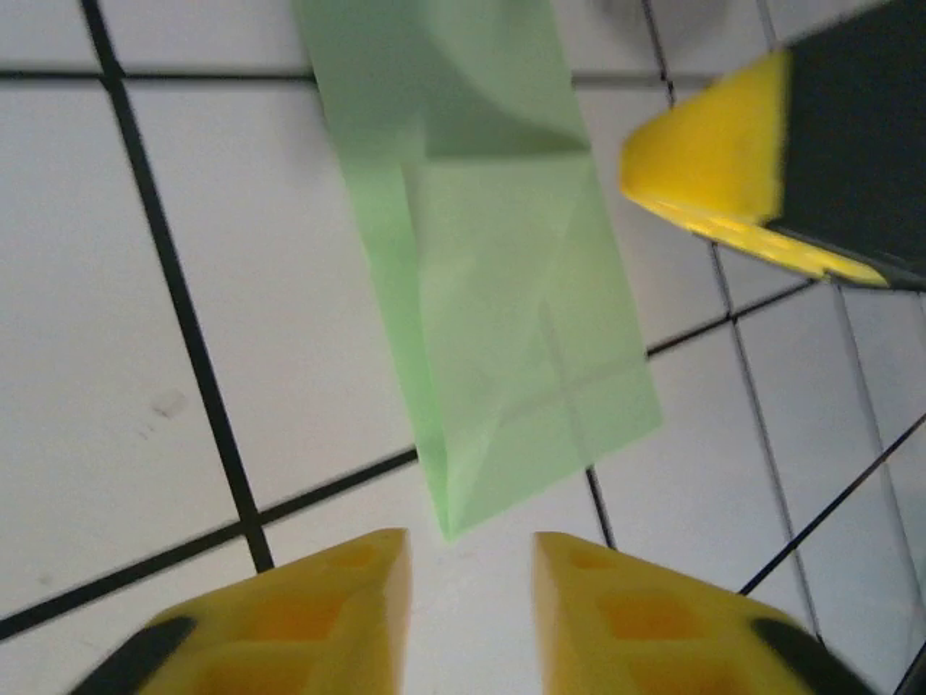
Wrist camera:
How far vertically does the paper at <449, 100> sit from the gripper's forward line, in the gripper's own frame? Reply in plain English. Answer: Move 64 millimeters up.
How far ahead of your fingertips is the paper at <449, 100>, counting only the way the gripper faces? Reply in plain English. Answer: Approximately 115 millimeters.
